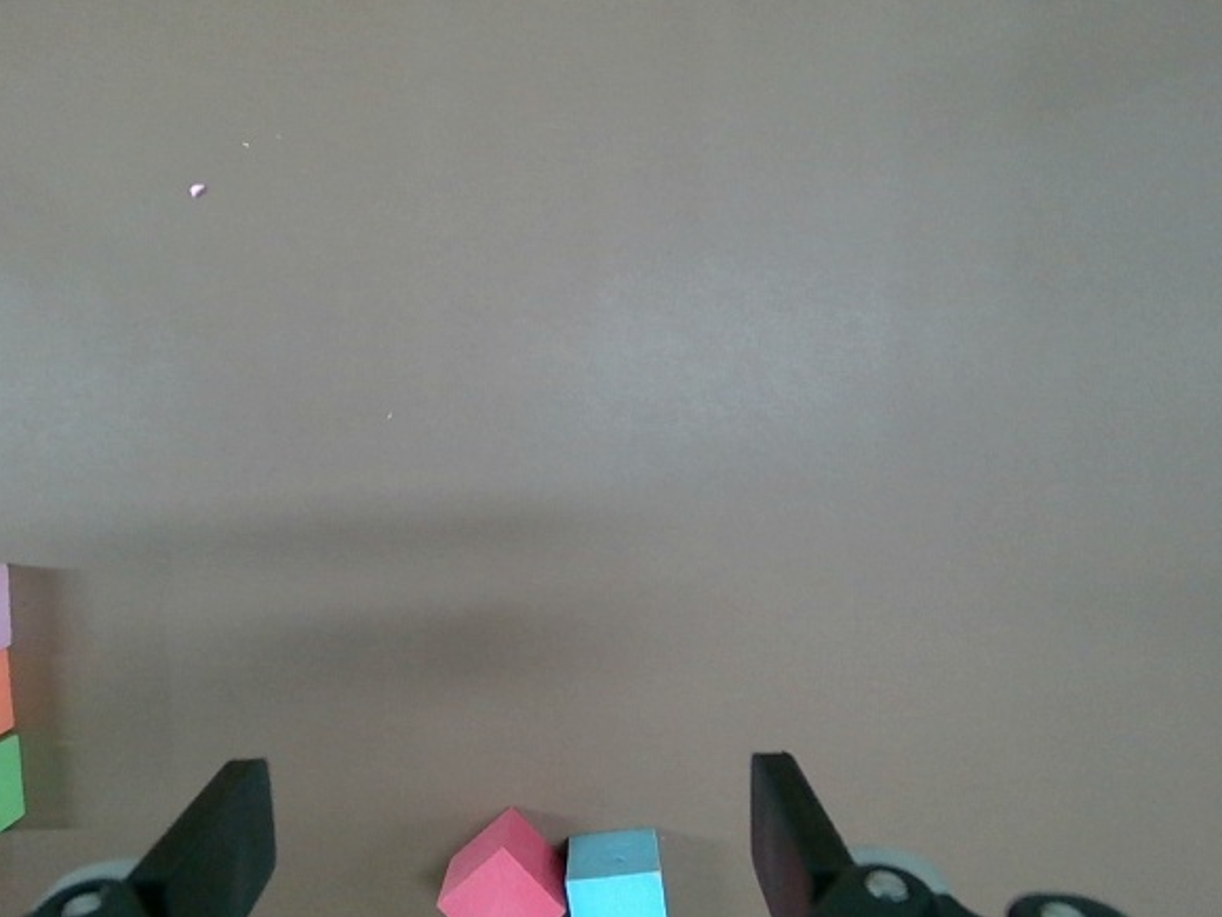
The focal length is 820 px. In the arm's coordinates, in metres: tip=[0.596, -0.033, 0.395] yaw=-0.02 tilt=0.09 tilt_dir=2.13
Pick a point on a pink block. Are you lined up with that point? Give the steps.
Pink block: at (504, 896)
Where the gripper would land: (575, 533)
Error right in the picture ≈ -0.047 m
Error up in the picture ≈ -0.226 m
Picture right, in the arm's axes = (cos(yaw), sin(yaw)) = (cos(-0.02), sin(-0.02)) = (1.000, -0.020)
Picture up, in the arm's axes = (-sin(yaw), cos(yaw)) = (0.020, 1.000)
Move = error right · picture right + error up · picture up = -0.047 · (1.000, -0.020) + (-0.226) · (0.020, 1.000) = (-0.052, -0.225) m
Goal = tip + move = (0.596, -0.033) + (-0.052, -0.225) = (0.544, -0.258) m
Length of the move = √((-0.052)² + (-0.225)²) = 0.231 m
Lined up (within 0.02 m)? 0.231 ≥ 0.02, so no
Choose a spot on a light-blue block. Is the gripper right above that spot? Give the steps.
Light-blue block: at (616, 886)
Where the gripper would land: (575, 533)
Error right in the picture ≈ 0.024 m
Error up in the picture ≈ -0.222 m
Picture right, in the arm's axes = (cos(yaw), sin(yaw)) = (cos(-0.02), sin(-0.02)) = (1.000, -0.020)
Picture up, in the arm's axes = (-sin(yaw), cos(yaw)) = (0.020, 1.000)
Move = error right · picture right + error up · picture up = 0.024 · (1.000, -0.020) + (-0.222) · (0.020, 1.000) = (0.020, -0.222) m
Goal = tip + move = (0.596, -0.033) + (0.020, -0.222) = (0.616, -0.255) m
Length of the move = √(0.020² + (-0.222)²) = 0.223 m
Lined up (within 0.02 m)? 0.223 ≥ 0.02, so no
